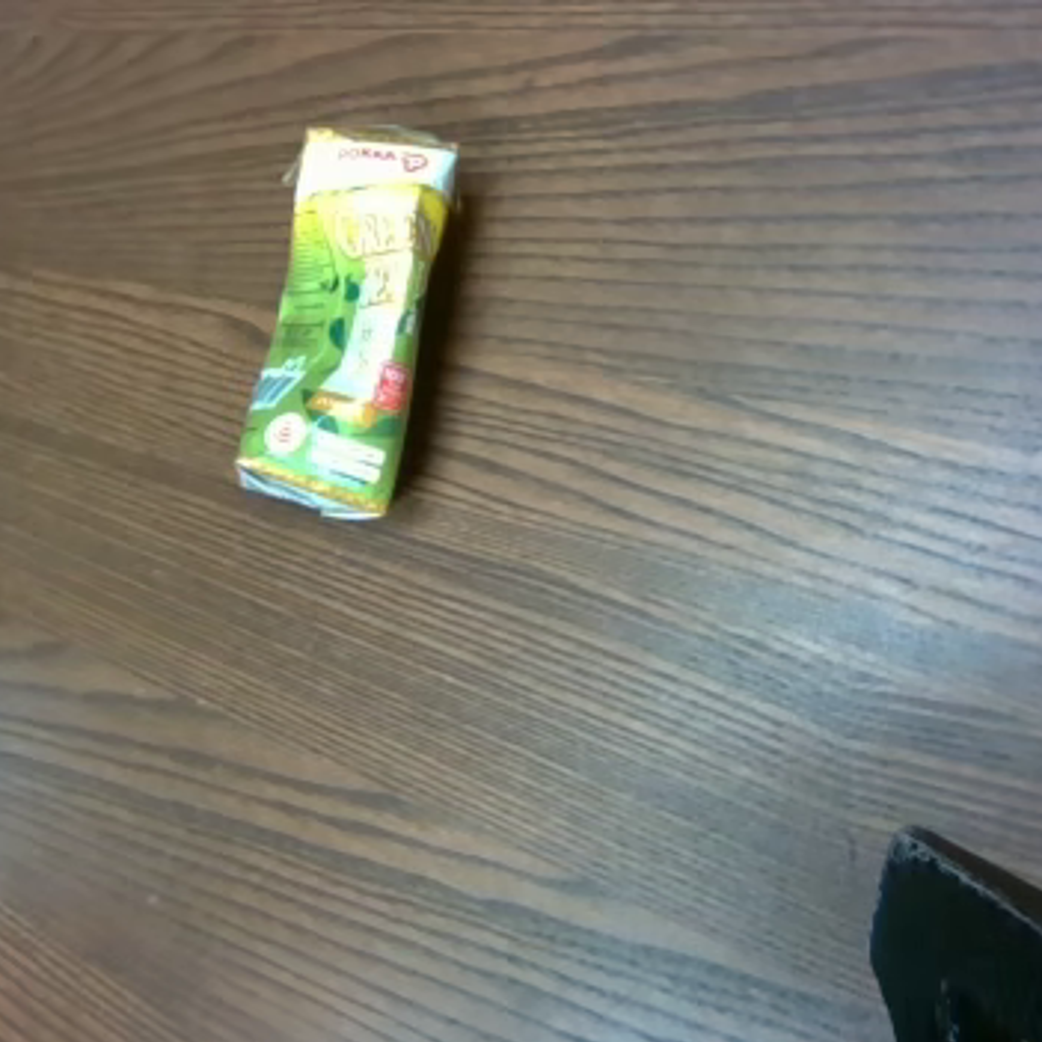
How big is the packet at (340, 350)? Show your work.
True span ≈ 13.2 cm
Edges: (308, 507), (387, 129)
Apparent span = √((387 - 308)² + (507 - 129)²) = 386 px
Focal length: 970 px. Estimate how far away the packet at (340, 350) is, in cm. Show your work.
Distance = focal length × true span / apparent span = 970 × 13.2 / 386 = 33.2 cm
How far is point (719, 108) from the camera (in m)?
0.322
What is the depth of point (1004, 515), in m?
0.269
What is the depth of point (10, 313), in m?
0.478
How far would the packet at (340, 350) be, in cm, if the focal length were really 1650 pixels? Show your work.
Distance = focal length × true span / apparent span = 1650 × 13.2 / 386 = 56.4 cm
